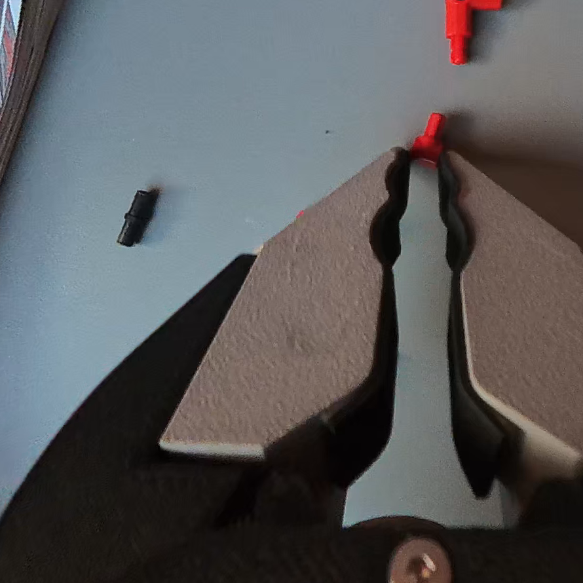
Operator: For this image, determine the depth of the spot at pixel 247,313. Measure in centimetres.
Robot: 9.0 centimetres
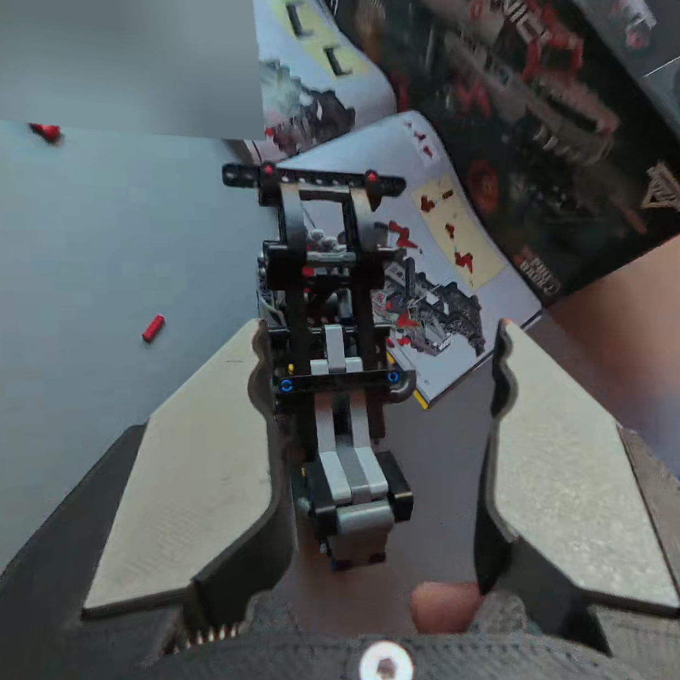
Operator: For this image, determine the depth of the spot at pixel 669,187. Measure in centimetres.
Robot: 21.9 centimetres
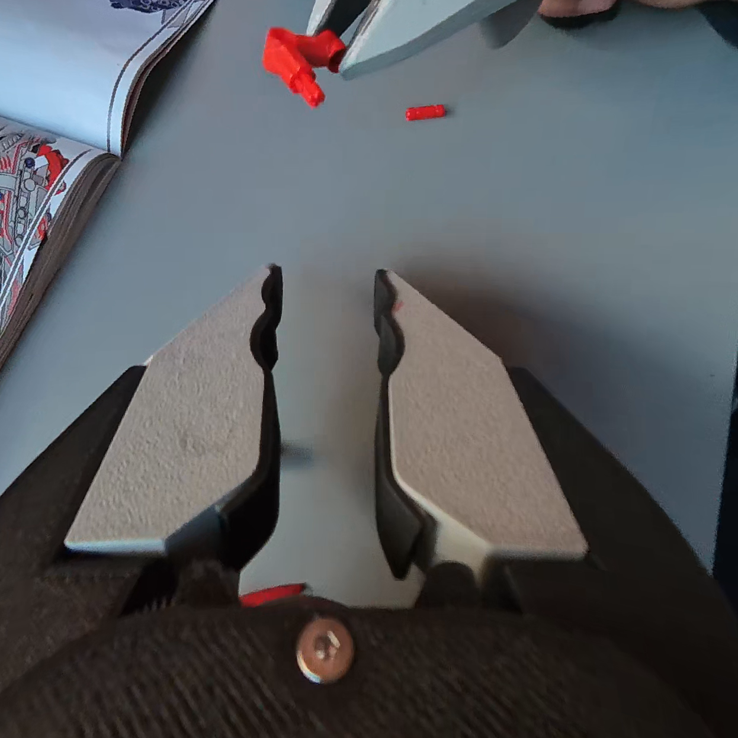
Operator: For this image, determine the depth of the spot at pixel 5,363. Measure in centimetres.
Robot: 15.6 centimetres
